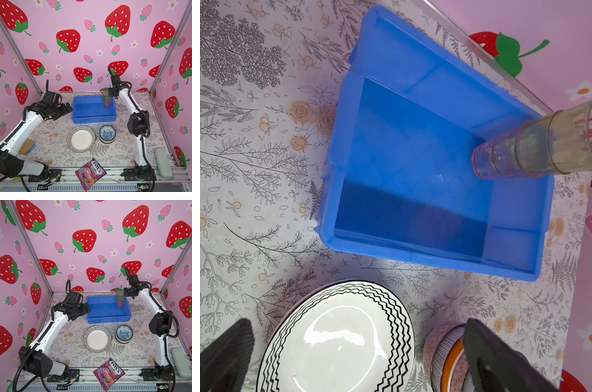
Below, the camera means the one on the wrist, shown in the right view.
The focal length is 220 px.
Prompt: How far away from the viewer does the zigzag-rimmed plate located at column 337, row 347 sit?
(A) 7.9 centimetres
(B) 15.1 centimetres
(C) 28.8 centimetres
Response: C

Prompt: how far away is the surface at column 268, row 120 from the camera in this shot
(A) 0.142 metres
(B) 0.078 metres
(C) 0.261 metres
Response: C

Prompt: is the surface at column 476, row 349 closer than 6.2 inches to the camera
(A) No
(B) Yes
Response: B

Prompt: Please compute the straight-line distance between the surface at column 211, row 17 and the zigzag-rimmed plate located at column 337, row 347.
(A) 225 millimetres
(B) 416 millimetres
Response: B

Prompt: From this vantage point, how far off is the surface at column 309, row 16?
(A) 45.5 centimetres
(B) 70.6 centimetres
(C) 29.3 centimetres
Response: C

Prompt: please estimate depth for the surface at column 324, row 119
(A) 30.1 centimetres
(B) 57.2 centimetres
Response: A

